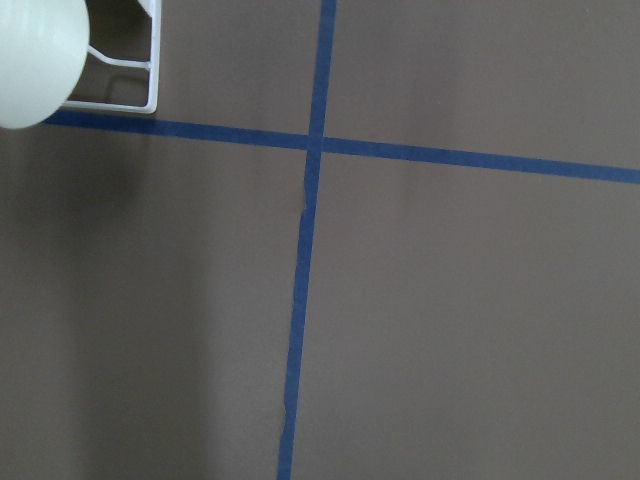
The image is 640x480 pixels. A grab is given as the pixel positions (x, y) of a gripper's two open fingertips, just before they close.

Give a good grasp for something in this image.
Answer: [[129, 50], [136, 127]]

